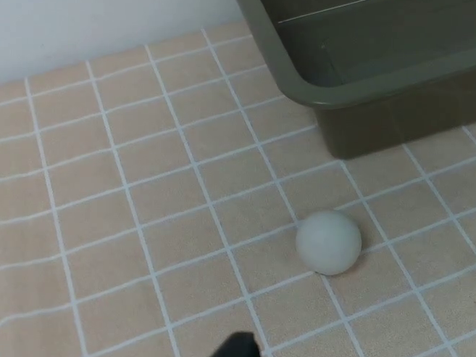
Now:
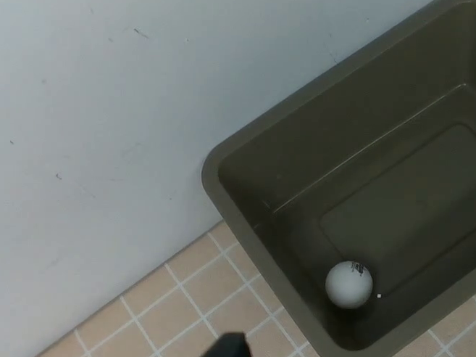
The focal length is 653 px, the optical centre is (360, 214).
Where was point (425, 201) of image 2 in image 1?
[444, 47]
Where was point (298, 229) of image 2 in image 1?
[298, 43]
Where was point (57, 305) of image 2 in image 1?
[14, 28]
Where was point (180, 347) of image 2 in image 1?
[129, 113]
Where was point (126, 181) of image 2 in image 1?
out of view
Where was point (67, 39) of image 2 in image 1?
out of view
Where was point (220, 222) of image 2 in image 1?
[218, 24]
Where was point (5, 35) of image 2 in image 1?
out of view
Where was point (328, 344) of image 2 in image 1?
[292, 74]
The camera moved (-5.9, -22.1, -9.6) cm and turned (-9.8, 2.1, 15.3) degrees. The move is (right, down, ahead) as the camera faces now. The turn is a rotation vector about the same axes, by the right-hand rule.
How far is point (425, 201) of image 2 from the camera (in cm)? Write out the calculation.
Same point in image 1: (444, 47)
Lens distortion: small
Without the rotation = (444, 47) rotated by (9.8, -2.1, -15.3) degrees = (359, -91)
Parallax in y = -91 - 201 = -292 px
Pixels from centre = -91 - 214 = -305 px
Depth = (focal length * move down - pixels from centre * move ahead) / parallax = (653 * (-22.1) - (-305) * (-9.6)) / (-292) = (-14431.3 - 2928) / (-292) = -17359.3 / (-292) = 59.4 cm
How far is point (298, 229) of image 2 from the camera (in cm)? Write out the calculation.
Same point in image 1: (298, 43)
Lens distortion: small
Without the rotation = (298, 43) rotated by (9.8, -2.1, -15.3) degrees = (208, -55)
Parallax in y = -55 - 229 = -284 px
Pixels from centre = -55 - 214 = -269 px
Depth = (focal length * move down - pixels from centre * move ahead) / parallax = (653 * (-22.1) - (-269) * (-9.6)) / (-284) = (-14431.3 - 2582.4) / (-284) = -17013.7 / (-284) = 59.9 cm
